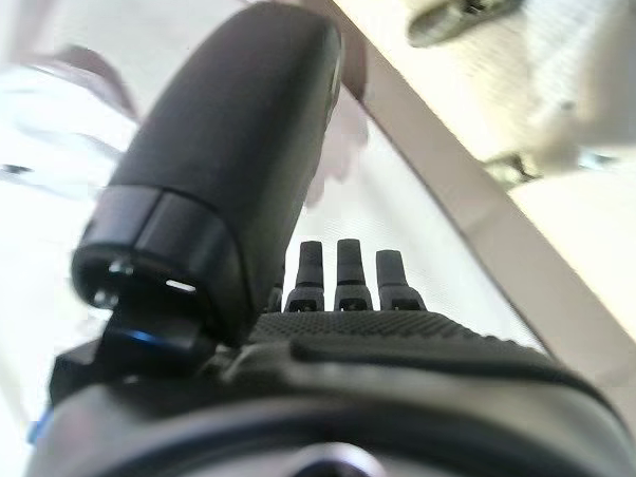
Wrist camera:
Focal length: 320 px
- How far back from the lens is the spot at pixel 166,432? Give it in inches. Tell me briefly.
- 1.8 in or so.
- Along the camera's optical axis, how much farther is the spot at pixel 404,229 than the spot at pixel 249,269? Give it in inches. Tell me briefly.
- By about 11.0 in.
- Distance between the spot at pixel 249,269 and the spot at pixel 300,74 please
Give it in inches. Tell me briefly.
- Roughly 1.8 in in a straight line.
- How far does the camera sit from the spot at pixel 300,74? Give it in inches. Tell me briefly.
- Looks like 2.9 in.
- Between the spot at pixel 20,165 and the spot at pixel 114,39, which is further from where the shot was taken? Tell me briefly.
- It would be the spot at pixel 114,39.
